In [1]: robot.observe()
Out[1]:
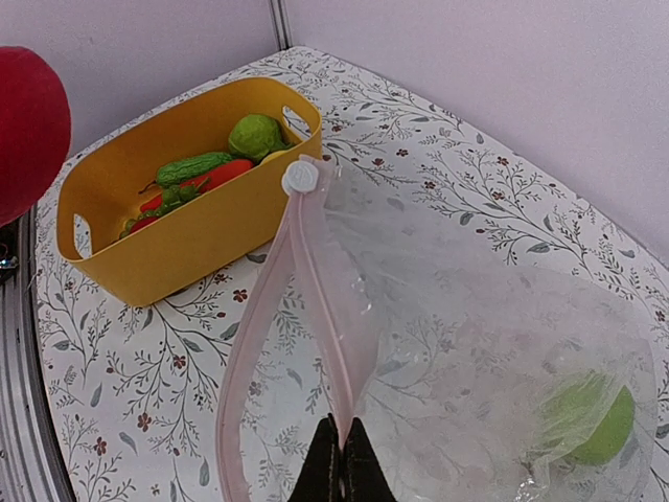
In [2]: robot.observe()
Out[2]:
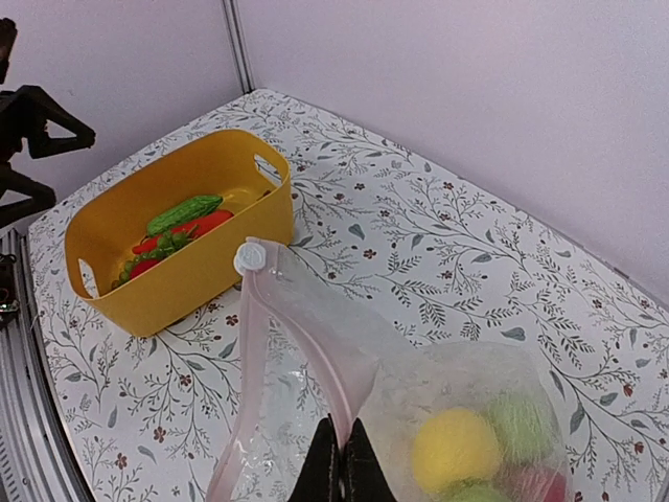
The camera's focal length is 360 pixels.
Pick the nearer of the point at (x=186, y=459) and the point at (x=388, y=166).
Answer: The point at (x=186, y=459) is closer.
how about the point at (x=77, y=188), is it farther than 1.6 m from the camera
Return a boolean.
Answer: False
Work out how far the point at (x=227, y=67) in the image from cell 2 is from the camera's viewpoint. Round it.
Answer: The camera is 0.85 m from the point at (x=227, y=67) in the image from cell 2.
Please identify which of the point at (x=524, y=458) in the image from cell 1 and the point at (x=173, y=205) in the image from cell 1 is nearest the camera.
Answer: The point at (x=524, y=458) in the image from cell 1, I think.
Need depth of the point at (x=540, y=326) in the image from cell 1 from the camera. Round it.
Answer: Somewhere near 0.31 m.
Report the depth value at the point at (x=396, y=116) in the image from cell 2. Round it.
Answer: Estimated at 0.62 m.
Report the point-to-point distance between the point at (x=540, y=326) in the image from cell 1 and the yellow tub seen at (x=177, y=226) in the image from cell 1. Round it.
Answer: I'd say 0.36 m.
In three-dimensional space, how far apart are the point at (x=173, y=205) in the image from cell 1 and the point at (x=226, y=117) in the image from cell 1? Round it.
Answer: Approximately 0.15 m.
